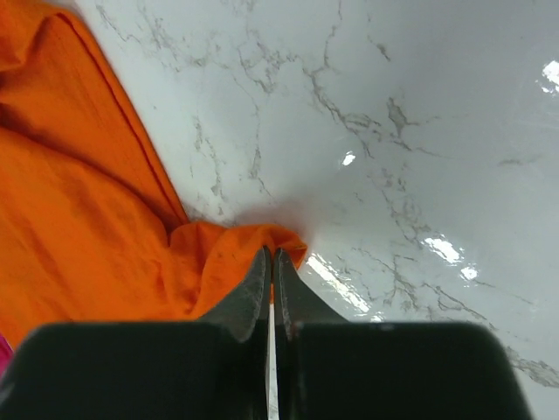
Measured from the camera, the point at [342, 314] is 17.4 cm away.
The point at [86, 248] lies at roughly 25.2 cm from the camera.
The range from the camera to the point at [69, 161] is 21.5 cm.
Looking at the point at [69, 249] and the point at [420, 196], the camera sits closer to the point at [420, 196].
